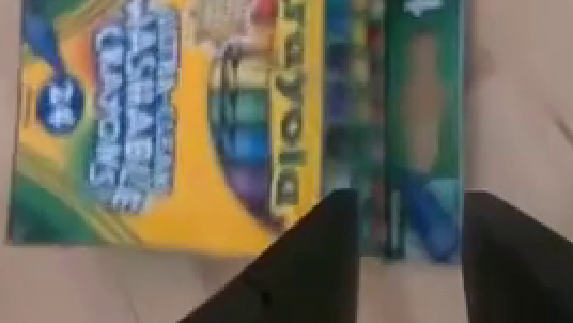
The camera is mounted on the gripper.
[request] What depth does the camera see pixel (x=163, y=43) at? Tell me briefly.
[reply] Pixel (x=163, y=43) is at a depth of 16.2 centimeters.
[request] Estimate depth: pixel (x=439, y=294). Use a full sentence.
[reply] As far as I can tell, pixel (x=439, y=294) is 14.6 centimeters from the camera.
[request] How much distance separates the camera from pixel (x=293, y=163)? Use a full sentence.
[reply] The distance from the camera to pixel (x=293, y=163) comes out to 13.7 centimeters.
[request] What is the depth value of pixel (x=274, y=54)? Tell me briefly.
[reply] Pixel (x=274, y=54) sits 14.2 centimeters from the camera.
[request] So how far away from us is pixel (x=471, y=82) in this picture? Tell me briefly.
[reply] From the lens, pixel (x=471, y=82) is about 14.5 centimeters away.
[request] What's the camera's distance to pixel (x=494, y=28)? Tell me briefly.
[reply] Pixel (x=494, y=28) sits 14.2 centimeters from the camera.
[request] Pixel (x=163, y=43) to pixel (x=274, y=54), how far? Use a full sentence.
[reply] Taking depth into account, pixel (x=163, y=43) and pixel (x=274, y=54) are 3.3 centimeters apart.
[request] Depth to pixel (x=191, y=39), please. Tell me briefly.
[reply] From the lens, pixel (x=191, y=39) is about 15.7 centimeters away.
